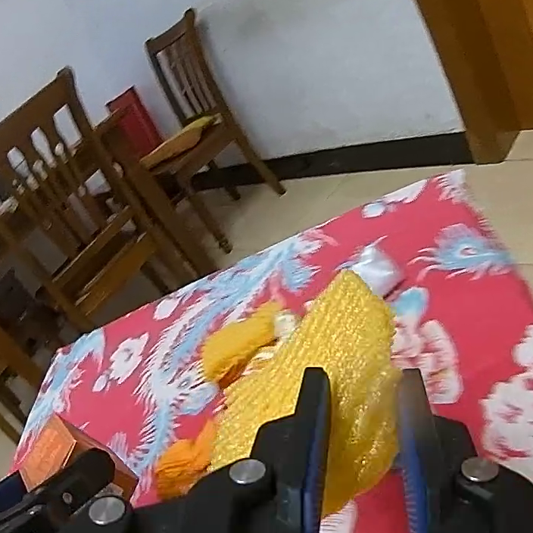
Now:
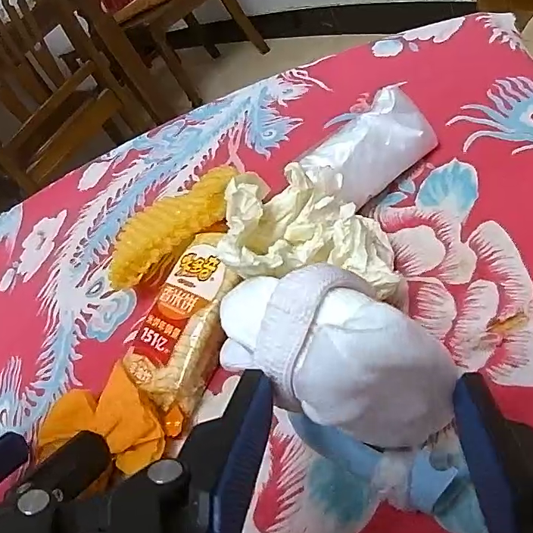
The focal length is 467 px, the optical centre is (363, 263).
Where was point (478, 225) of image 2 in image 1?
[425, 324]
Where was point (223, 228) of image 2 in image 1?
[276, 342]
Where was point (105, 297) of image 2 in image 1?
[193, 388]
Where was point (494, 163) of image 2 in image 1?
[437, 285]
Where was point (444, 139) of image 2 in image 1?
[408, 274]
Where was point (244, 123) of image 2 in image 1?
[279, 271]
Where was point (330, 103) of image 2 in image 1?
[338, 253]
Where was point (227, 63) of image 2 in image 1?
[248, 206]
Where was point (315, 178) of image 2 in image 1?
[326, 308]
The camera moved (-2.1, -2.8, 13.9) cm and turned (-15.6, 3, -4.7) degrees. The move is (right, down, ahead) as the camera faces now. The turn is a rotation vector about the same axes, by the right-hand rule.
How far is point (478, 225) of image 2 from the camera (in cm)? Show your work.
Same point in image 1: (425, 324)
Lens distortion: small
With the camera's turn undone = (425, 324) rotated by (15.6, -3, 4.7) degrees = (400, 200)
Disparity in x = 400 - 478 = -78 px
Pixels from centre = 400 - 363 = 37 px
Depth = (focal length * move right - pixels from centre * move ahead) / disparity = (467 * (-2.1) - 37 * 13.9) / (-78) = (-980.7 - 514.3) / (-78) = -1495 / (-78) = 19.2 cm
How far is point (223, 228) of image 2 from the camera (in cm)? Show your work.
Same point in image 1: (276, 342)
Lens distortion: small
With the camera's turn undone = (276, 342) rotated by (15.6, -3, 4.7) degrees = (250, 206)
Disparity in x = 250 - 223 = 27 px
Pixels from centre = 250 - 363 = -113 px
Depth = (focal length * move right - pixels from centre * move ahead) / disparity = (467 * (-2.1) - (-113) * 13.9) / 27 = (-980.7 - (-1570.7)) / 27 = 590 / 27 = 21.9 cm
